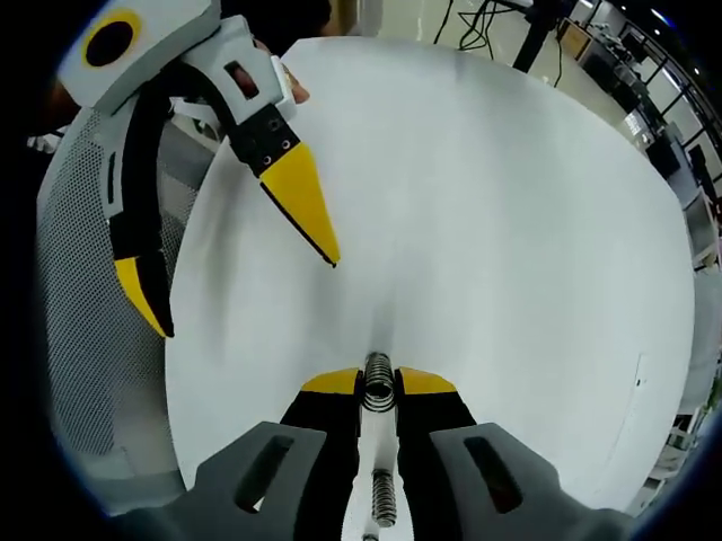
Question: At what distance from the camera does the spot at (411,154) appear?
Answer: I'd estimate 18.5 centimetres.

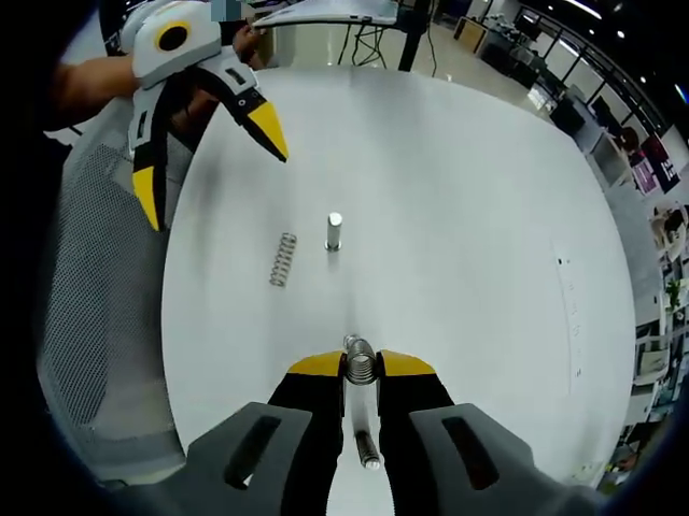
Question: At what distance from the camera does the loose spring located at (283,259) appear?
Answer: I'd estimate 22.0 centimetres.

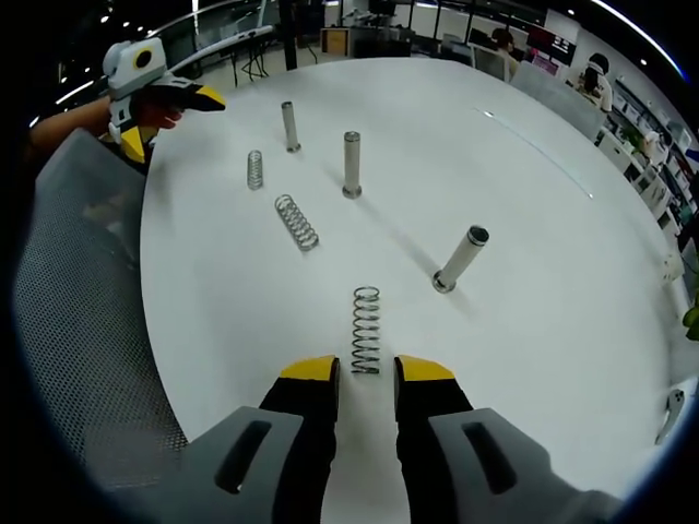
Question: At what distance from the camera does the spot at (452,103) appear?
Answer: I'd estimate 34.7 centimetres.

